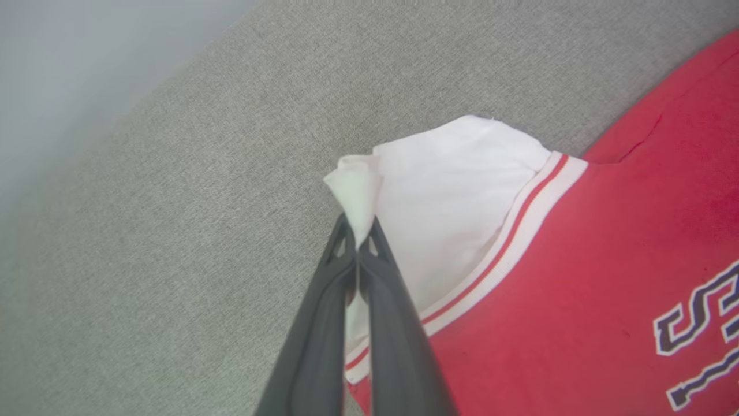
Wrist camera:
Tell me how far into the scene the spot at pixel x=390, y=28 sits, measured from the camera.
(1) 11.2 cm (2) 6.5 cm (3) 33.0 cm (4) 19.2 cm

4

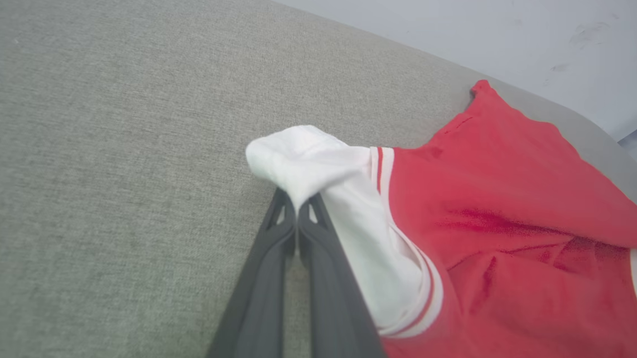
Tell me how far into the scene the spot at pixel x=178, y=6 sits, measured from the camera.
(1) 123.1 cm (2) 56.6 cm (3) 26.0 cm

3

